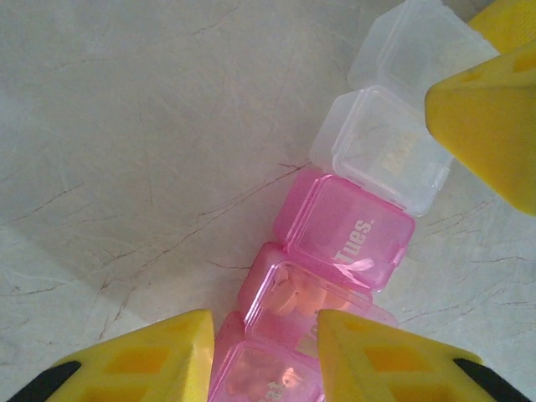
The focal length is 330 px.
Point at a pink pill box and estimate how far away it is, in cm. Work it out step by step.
Pixel: (350, 236)
Edge pixels: (319, 275), (364, 191)
Span in pixels = sqrt((364 - 319)^2 + (275 - 191)^2) = 95 px
Actual span: about 2.9 cm
Distance from the camera = focal length * actual span / span in pixels = 330 * 2.9 / 95 = 10.1 cm
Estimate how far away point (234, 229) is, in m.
0.12
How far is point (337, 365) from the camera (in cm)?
7.1
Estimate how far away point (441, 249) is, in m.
0.14
